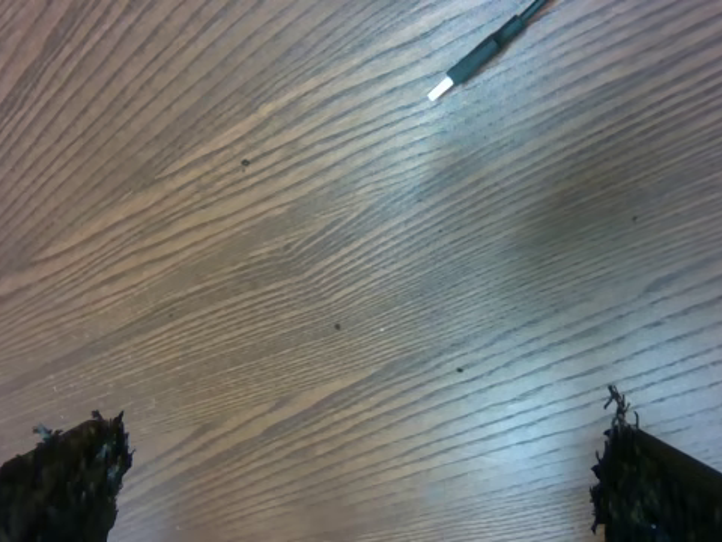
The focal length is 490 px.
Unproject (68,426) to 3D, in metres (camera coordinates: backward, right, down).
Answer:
(-0.409, -0.245, 0.131)

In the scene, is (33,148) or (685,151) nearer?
(685,151)

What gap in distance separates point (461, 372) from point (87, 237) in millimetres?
262

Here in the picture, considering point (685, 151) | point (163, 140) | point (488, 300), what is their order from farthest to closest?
1. point (163, 140)
2. point (488, 300)
3. point (685, 151)

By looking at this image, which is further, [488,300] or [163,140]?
[163,140]

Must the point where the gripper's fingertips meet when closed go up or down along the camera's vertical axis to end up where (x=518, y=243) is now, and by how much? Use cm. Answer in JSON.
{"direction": "up", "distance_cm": 4.9}

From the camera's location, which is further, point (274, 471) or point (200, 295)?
point (274, 471)

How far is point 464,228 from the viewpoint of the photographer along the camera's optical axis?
25.2 centimetres

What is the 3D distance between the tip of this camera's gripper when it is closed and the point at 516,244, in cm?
17.7

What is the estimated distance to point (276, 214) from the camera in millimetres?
282

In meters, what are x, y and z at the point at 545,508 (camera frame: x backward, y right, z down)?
(-0.294, 0.112, 0.144)

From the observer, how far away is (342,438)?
32.4cm

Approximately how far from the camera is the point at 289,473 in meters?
0.349

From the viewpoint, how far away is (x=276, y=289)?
11.80 inches

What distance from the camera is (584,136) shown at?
0.220 metres

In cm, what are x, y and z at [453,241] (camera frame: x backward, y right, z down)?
(-25.6, 4.9, -1.5)

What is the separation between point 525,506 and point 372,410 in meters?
0.111

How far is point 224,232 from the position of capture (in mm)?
297

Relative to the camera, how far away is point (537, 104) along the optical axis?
222 millimetres

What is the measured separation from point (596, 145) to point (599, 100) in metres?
0.020

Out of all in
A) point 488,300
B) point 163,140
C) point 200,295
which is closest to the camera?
point 488,300

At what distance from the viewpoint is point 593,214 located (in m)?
0.230

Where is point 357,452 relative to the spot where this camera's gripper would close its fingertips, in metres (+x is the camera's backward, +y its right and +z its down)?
(-0.229, -0.003, 0.086)

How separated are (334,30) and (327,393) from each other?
0.693 ft

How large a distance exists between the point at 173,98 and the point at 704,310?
0.982 ft

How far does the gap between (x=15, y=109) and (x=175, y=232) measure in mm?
133

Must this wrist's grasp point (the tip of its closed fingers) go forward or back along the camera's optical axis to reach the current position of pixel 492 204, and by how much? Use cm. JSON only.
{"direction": "forward", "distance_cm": 14.8}
